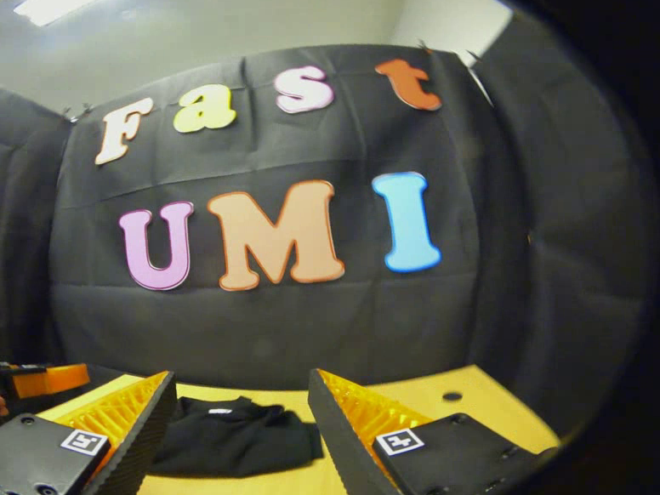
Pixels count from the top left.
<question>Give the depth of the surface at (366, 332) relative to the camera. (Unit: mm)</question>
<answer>754 mm</answer>
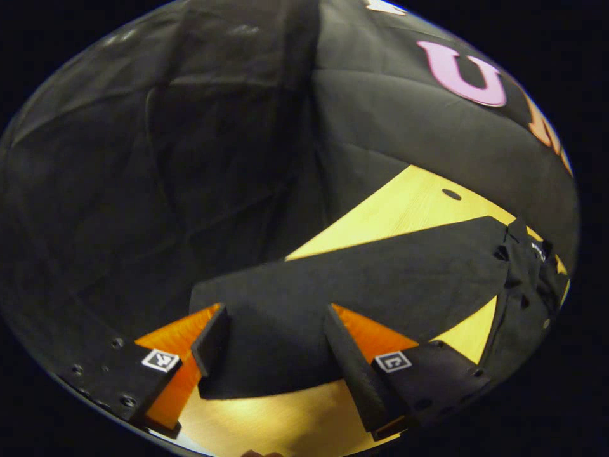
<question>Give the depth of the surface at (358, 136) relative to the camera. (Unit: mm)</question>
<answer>600 mm</answer>
